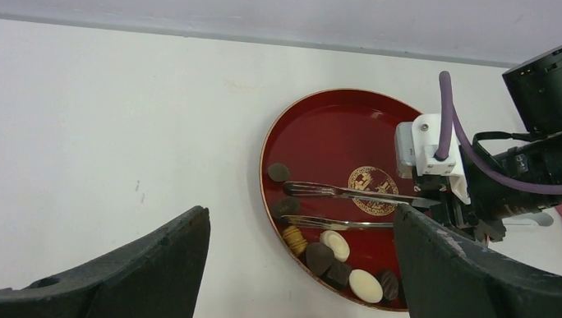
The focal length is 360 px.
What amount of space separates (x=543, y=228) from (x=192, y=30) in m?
0.59

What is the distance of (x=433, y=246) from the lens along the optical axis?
0.325 ft

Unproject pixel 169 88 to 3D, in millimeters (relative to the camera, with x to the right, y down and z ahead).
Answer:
(-142, -90, 467)

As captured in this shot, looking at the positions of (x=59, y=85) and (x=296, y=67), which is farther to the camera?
(x=296, y=67)

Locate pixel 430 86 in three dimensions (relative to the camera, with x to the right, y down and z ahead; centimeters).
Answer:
(25.7, -12.4, 59.1)

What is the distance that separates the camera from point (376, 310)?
0.37m

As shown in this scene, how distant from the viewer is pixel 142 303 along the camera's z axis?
0.09 metres

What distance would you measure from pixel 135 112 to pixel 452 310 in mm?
422

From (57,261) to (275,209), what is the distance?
0.21 meters

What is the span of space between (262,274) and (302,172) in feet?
0.43

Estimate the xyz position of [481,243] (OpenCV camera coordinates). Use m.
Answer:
(0.185, 0.078, 0.311)

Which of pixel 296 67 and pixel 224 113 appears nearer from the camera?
pixel 224 113

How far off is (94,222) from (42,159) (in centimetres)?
9.1

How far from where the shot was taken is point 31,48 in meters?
0.46

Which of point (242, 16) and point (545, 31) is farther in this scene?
point (545, 31)

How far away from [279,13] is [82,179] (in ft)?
1.18

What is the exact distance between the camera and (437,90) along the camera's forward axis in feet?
1.92

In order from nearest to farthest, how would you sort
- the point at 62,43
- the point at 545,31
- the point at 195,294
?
the point at 195,294 → the point at 62,43 → the point at 545,31

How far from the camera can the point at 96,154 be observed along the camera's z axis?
398 millimetres

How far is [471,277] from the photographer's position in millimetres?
76

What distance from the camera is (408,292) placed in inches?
4.82

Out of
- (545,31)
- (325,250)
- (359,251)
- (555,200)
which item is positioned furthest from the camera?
(545,31)

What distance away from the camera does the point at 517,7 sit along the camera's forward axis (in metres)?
0.59
